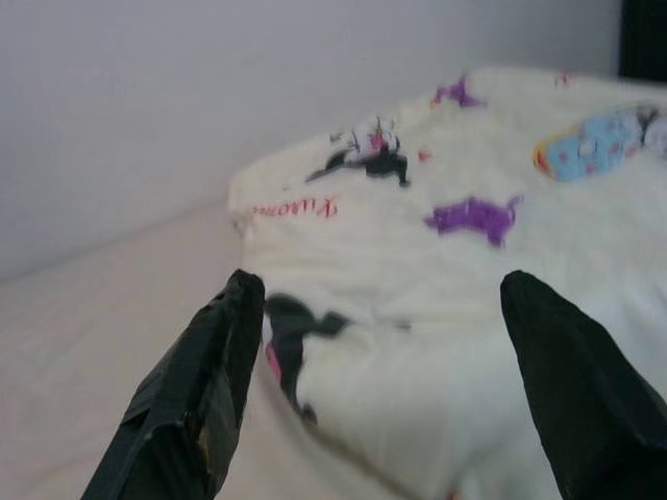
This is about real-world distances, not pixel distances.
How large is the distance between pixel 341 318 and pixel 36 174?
734mm

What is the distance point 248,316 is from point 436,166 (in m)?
0.580

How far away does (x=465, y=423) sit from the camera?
0.934 feet

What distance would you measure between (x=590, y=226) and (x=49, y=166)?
0.900 meters

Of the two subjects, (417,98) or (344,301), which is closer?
(344,301)

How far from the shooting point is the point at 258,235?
593 mm

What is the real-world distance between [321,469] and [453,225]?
293mm

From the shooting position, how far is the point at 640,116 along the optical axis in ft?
1.803

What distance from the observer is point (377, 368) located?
341mm

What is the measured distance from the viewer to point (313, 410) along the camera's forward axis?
32.0cm

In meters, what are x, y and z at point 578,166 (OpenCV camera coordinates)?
(0.293, -0.103, 0.520)

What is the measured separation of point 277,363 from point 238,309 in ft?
1.048

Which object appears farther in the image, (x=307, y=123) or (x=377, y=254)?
(x=307, y=123)

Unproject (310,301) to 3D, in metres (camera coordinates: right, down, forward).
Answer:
(-0.029, 0.053, 0.440)

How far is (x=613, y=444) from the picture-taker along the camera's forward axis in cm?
6.4

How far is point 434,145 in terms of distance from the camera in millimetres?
692

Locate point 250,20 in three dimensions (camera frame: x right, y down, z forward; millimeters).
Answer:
(-166, -435, 804)

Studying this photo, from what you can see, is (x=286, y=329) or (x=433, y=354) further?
(x=286, y=329)

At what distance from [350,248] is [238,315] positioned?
1.377 ft

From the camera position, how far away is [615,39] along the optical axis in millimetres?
988

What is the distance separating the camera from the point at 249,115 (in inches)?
33.88

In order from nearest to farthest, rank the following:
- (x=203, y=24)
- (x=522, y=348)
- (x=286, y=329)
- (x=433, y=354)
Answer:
(x=522, y=348)
(x=433, y=354)
(x=286, y=329)
(x=203, y=24)

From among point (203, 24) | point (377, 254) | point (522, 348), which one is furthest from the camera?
point (203, 24)
